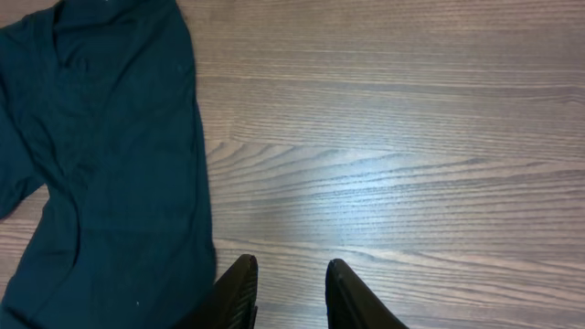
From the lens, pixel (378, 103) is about 388 mm away.
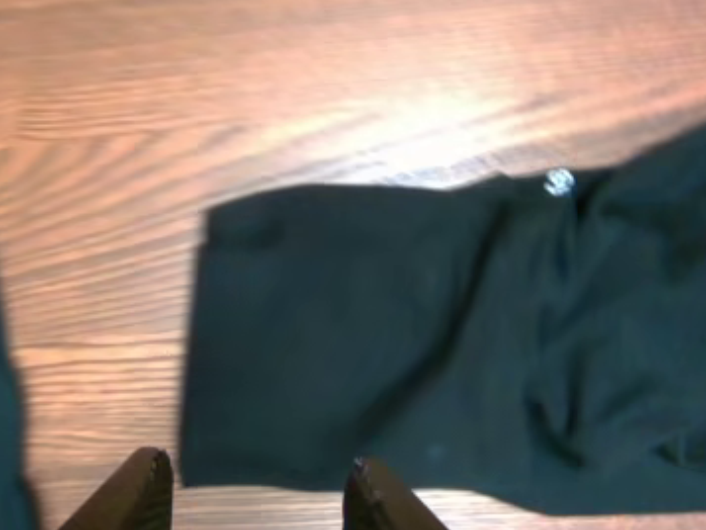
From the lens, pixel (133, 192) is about 368 mm away.
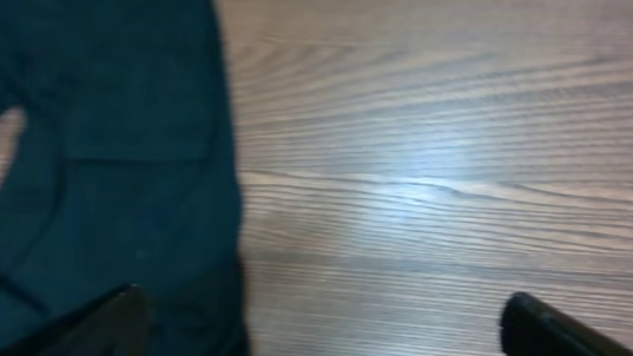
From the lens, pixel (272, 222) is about 344 mm away.
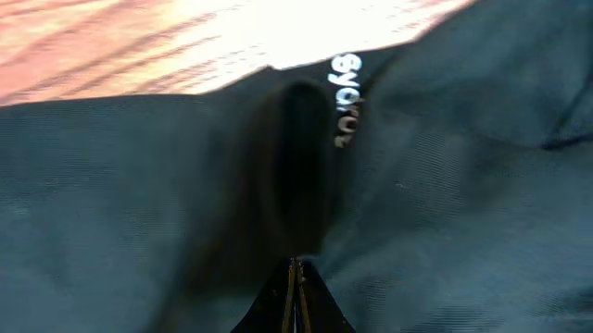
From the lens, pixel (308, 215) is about 141 mm away.
